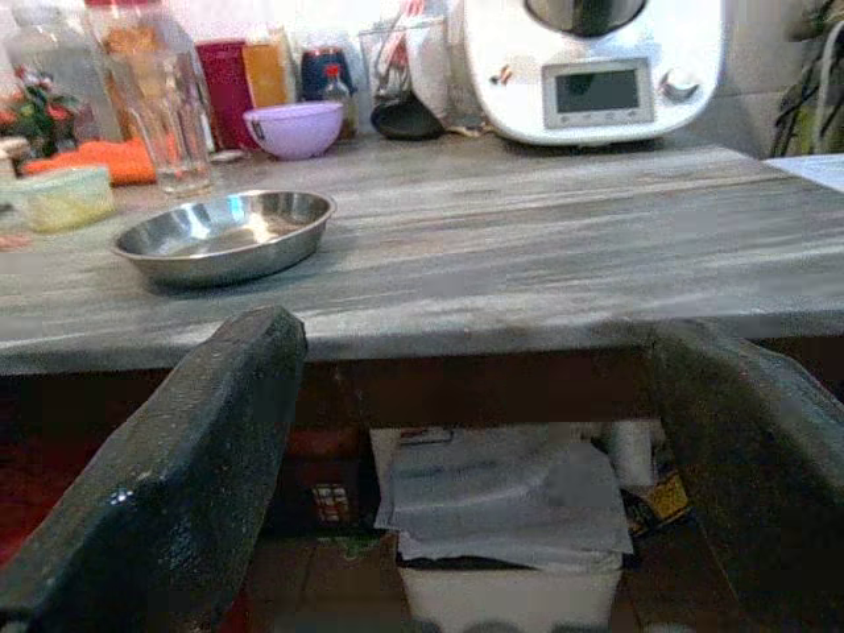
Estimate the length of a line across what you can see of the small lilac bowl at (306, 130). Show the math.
Physical size ~ 12.0 cm
Edges: (253, 136), (340, 127)
Size in pixels = sqrt((340 - 253)**2 + (136 - 127)**2) = 87 px
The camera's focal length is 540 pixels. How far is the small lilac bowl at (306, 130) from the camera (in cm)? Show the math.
Depth = focal length * physical size / size in pixels = 540 * 12.0 / 87 = 74.5 cm
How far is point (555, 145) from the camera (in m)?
0.622
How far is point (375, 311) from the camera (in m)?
0.303
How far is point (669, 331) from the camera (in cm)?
9.5
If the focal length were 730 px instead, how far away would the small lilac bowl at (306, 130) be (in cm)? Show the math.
Depth = focal length * physical size / size in pixels = 730 * 12.0 / 87 = 100.7 cm
